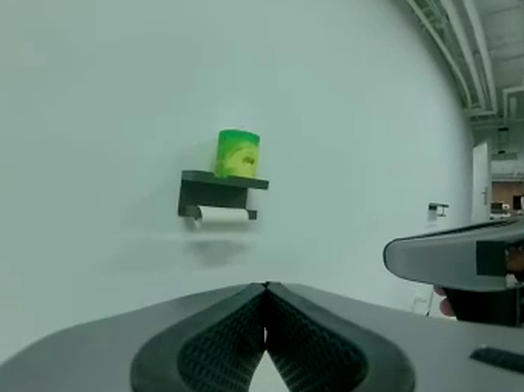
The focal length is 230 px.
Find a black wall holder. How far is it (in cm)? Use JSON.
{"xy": [211, 192], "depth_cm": 52.0}
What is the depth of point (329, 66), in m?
0.802
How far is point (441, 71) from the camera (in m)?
2.072
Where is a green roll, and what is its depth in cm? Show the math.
Position in the image: (238, 146)
Opposite edges: (234, 176), (238, 131)
Span in pixels = √((238 - 234)² + (176 - 131)²) = 45 px
True span ≈ 9.2 cm
Distance = focal length · true span / span in pixels = 230 · 9.2 / 45 = 47.0 cm
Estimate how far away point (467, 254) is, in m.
0.086
